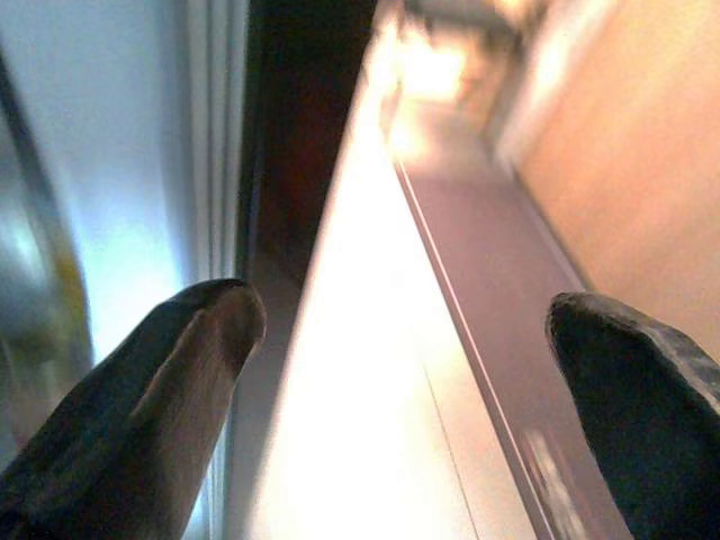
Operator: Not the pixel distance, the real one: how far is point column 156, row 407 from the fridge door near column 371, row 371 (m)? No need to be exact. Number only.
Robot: 0.87
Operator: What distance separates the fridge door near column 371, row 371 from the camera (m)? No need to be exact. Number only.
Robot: 0.91
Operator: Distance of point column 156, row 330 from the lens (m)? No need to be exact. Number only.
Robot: 0.07
